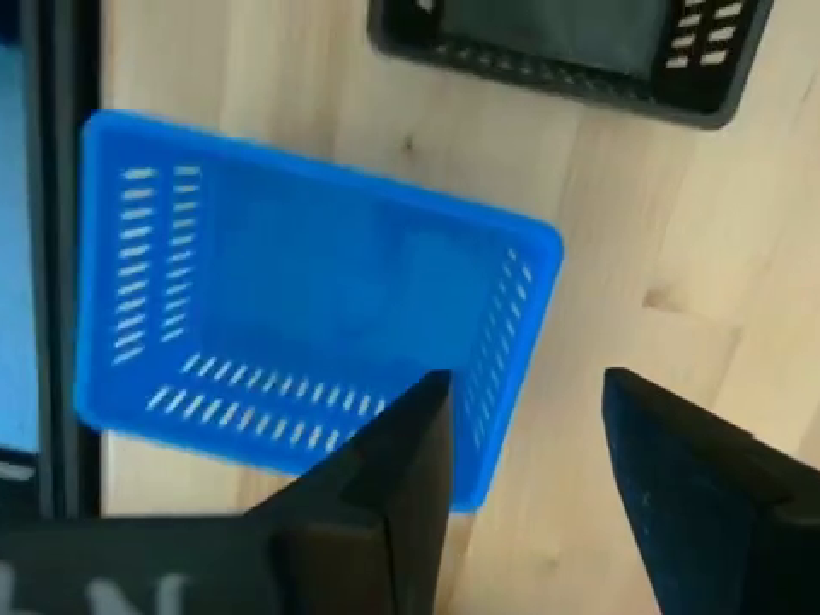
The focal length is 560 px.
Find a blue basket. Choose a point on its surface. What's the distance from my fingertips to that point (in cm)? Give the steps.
Where the fingertips would meet: at (526, 402), depth ≈ 10.9 cm
Blue basket: at (296, 281), depth ≈ 24.5 cm
Forward = object depth - fingertip depth = 24.5 - 10.9 = 13.6 cm
Right of the fingertips ≈ -8.8 cm
Down from the fingertips ≈ -3.0 cm
Straight-line distance = sqrt(forward^2 + right^2 + down^2) = sqrt(13.6^2 + (-8.8)^2 + (-3.0)^2) = 16.5 cm
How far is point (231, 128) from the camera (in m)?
0.229
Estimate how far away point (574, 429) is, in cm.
26.7
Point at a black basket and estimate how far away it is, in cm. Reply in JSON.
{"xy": [706, 31], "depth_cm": 17.7}
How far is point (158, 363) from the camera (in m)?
0.231
